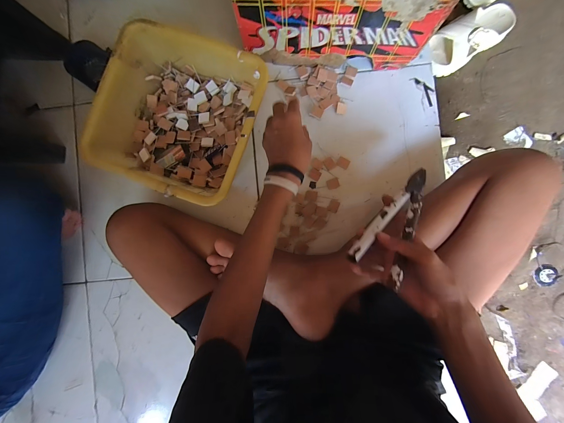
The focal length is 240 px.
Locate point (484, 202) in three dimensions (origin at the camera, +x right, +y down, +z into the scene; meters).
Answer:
(0.323, -0.014, 0.386)

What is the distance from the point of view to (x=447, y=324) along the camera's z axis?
0.298 metres

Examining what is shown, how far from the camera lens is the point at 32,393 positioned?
526mm

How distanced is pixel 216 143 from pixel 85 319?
48.2 cm

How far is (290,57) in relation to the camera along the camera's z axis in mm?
492

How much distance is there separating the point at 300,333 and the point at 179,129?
17.14 inches

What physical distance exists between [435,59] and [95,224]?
0.908 meters

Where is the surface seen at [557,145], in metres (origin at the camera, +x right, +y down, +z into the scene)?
(0.729, -0.175, 0.638)

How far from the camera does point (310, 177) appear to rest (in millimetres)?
513

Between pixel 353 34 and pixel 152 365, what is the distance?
2.569 feet

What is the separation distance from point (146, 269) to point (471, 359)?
1.589 feet

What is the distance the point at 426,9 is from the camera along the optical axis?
1.228ft

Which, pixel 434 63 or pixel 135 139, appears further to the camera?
pixel 434 63

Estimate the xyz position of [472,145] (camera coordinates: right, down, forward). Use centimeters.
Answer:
(48.6, -16.8, 61.8)

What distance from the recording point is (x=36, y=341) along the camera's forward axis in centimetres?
46.3

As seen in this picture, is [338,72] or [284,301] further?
[338,72]

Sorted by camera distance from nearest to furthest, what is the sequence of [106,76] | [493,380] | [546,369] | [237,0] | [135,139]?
[493,380], [237,0], [106,76], [135,139], [546,369]

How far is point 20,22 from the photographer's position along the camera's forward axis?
17.31 inches

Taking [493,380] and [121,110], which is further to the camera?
[121,110]

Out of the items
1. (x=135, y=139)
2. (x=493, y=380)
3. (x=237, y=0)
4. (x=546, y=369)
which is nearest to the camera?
(x=493, y=380)

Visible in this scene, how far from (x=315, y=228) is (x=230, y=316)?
267mm

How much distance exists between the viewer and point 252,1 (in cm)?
37.3

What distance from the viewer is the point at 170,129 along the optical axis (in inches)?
18.80
